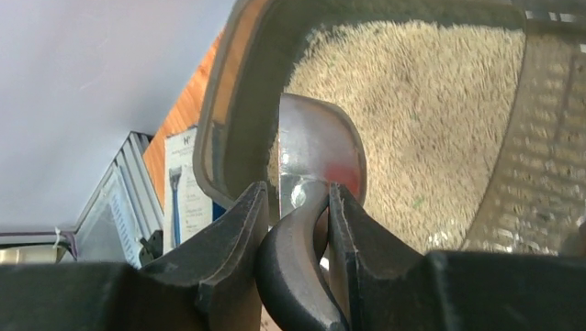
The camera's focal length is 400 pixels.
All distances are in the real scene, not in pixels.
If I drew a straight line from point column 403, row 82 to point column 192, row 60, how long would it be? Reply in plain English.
I get 424 mm.

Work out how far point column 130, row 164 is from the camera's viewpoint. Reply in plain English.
Estimated at 720 mm.

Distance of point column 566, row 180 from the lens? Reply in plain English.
It's about 227 mm away.

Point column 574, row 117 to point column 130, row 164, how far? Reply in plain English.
I get 675 mm.

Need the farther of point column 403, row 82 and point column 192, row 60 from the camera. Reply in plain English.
Looks like point column 192, row 60.

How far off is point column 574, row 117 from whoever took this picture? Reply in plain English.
Its depth is about 227 mm.

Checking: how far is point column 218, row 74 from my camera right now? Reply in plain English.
Approximately 386 mm.

